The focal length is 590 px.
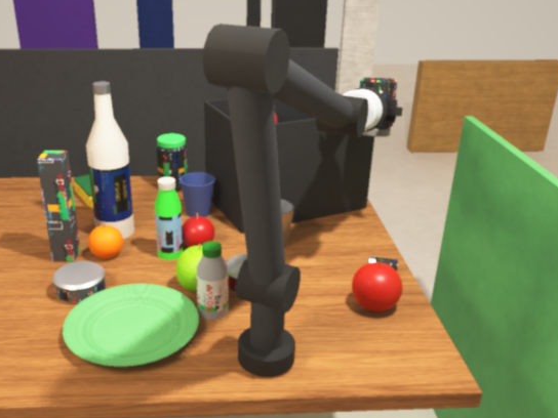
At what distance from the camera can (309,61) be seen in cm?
167.4

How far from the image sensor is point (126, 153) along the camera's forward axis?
3.566 ft

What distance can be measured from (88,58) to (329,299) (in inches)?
40.65

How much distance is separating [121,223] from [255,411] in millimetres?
500

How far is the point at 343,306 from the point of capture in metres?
0.97

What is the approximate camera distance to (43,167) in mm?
970

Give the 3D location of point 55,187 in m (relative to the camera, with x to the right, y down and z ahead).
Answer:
(-0.384, -0.036, 0.988)

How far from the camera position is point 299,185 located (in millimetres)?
1195

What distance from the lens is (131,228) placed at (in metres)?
1.15

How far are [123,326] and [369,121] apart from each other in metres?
0.52

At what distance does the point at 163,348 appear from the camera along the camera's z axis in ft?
2.74

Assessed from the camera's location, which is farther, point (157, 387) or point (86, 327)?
point (86, 327)

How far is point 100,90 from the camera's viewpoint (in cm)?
102.5

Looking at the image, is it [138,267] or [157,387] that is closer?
[157,387]

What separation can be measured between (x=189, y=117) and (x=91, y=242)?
2.432 feet

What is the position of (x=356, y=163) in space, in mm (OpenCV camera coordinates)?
(160, -95, 1240)
